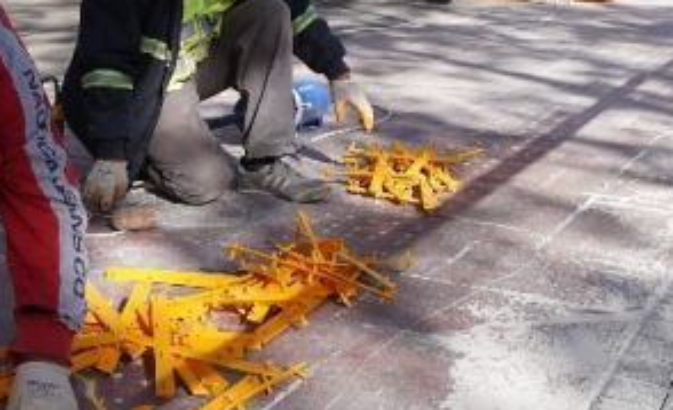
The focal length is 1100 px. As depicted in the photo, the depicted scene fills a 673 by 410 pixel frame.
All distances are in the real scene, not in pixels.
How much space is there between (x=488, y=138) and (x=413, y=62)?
228 centimetres

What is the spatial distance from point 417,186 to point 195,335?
165 centimetres

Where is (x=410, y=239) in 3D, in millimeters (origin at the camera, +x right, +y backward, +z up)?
(262, -3927, -119)

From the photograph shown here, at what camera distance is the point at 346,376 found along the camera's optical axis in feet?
9.36

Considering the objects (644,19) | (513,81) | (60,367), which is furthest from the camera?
(644,19)

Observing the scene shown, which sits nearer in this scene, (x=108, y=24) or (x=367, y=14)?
(x=108, y=24)

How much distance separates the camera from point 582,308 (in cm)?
332

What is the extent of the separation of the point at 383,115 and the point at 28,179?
3658mm

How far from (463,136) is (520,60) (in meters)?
2.41

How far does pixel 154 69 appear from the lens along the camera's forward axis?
3.84m

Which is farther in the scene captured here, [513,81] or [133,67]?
[513,81]

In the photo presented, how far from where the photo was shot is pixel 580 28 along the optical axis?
9289 mm

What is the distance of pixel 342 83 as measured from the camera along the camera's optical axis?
13.8 feet

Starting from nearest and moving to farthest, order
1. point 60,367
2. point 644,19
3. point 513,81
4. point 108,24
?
point 60,367 < point 108,24 < point 513,81 < point 644,19

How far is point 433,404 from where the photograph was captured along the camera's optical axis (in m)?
2.71

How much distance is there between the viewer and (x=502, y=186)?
15.0 feet

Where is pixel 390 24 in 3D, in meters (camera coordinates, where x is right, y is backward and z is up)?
(0.47, -9.52, 1.58)

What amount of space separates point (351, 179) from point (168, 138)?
2.78 feet

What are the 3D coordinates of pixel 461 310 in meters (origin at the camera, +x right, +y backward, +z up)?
(0.37, -3.30, -0.31)

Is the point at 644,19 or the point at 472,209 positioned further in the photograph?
the point at 644,19

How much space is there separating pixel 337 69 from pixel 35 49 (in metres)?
4.41

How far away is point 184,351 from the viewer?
9.42 ft

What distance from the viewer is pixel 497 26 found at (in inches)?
371
